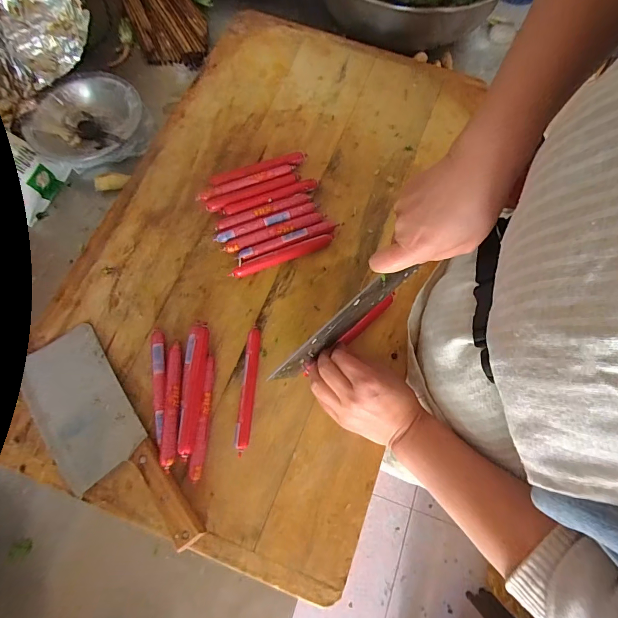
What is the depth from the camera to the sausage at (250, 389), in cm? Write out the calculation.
Opposite edges: (256, 326), (240, 453)
Real span across the line of sight ≈ 14.8 cm
Span in the image = √((256 - 240)² + (453 - 326)²) = 128 px
Focal length ≈ 360 px
Distance = focal length × real span / span in the image = 360 × 14.8 / 128 = 41.6 cm
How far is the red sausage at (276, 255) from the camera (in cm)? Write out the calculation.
Opposite edges: (230, 274), (333, 237)
Real span across the line of sight ≈ 14.2 cm
Span in the image = √((333 - 230)² + (274 - 237)²) = 109 px
Distance = focal length × real span / span in the image = 360 × 14.2 / 109 = 46.9 cm
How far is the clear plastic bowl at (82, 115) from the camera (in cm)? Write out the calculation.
Opposite edges: (20, 122), (143, 122)
Real span across the line of sight ≈ 19.3 cm
Span in the image = 143 - 20 = 123 px
Distance = focal length × real span / span in the image = 360 × 19.3 / 123 = 56.5 cm
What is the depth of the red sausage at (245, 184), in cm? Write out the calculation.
Opposite edges: (197, 198), (293, 166)
Real span across the line of sight ≈ 14.2 cm
Span in the image = √((293 - 197)² + (198 - 166)²) = 101 px
Distance = focal length × real span / span in the image = 360 × 14.2 / 101 = 50.6 cm
